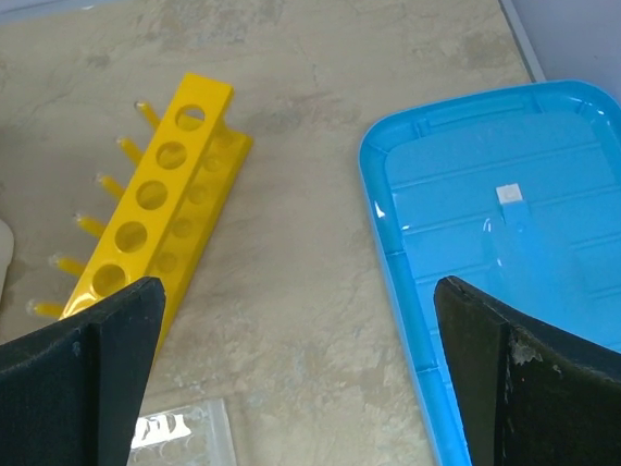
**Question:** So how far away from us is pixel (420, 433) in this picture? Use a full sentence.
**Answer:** Pixel (420, 433) lies at roughly 36 centimeters from the camera.

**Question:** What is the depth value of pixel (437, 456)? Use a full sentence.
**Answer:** Measured from the camera, pixel (437, 456) is 35 centimeters away.

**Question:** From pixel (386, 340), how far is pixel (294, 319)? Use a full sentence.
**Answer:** The real-world distance between pixel (386, 340) and pixel (294, 319) is approximately 8 centimeters.

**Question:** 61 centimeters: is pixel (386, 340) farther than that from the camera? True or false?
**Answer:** False.

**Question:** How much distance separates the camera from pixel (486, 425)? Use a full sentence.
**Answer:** Along the camera's viewing axis, pixel (486, 425) is 11 centimeters out.

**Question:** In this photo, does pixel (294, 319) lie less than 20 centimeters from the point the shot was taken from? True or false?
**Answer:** False.

